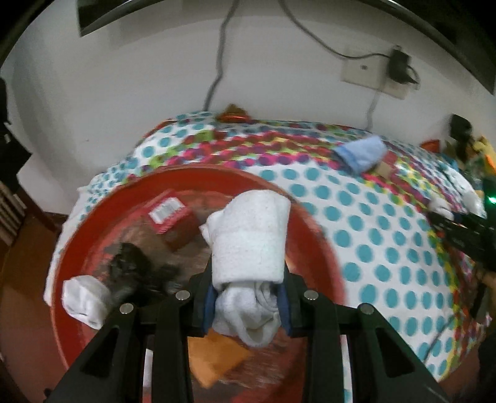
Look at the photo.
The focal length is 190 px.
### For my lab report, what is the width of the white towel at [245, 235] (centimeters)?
approximately 3.6 centimeters

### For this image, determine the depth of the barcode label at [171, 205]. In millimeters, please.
approximately 191 millimeters

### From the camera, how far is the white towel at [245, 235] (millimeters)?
approximately 94 millimeters

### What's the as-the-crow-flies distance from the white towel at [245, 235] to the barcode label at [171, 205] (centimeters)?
approximately 12.6 centimeters

